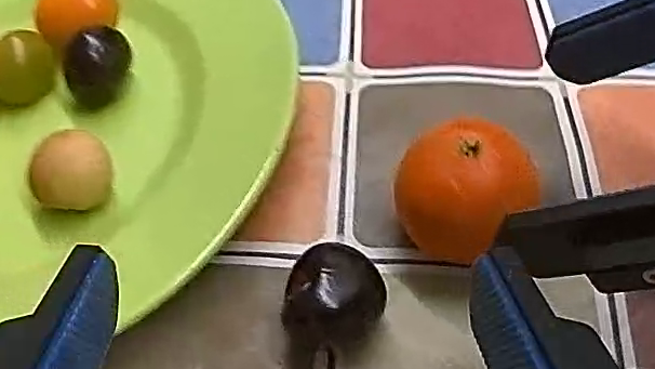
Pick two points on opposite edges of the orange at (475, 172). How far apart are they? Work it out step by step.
True size ≈ 4.1 cm
Edges: (405, 234), (517, 136)
Apparent size = √((517 − 405)² + (234 − 136)²) = 149 px
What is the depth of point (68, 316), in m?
0.09
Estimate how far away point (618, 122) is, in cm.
20.9
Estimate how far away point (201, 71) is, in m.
0.24
